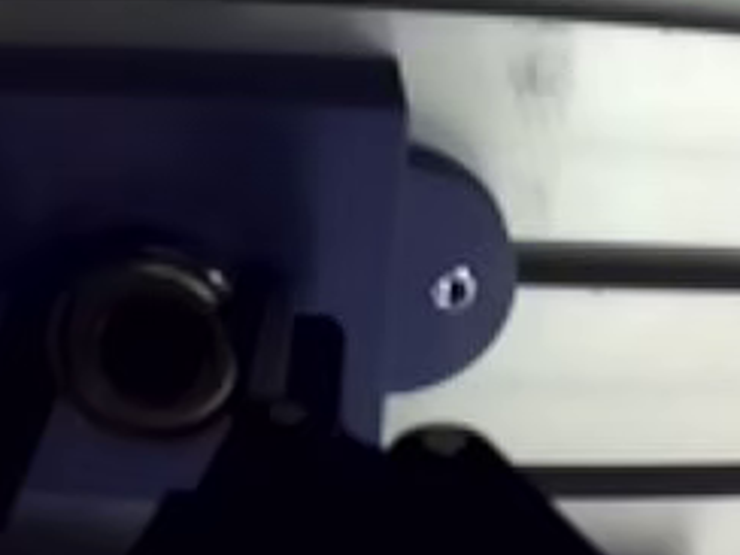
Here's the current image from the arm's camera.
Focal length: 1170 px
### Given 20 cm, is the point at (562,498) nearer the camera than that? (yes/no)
no

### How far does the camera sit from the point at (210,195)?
17.6 cm

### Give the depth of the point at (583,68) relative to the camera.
19.2 cm

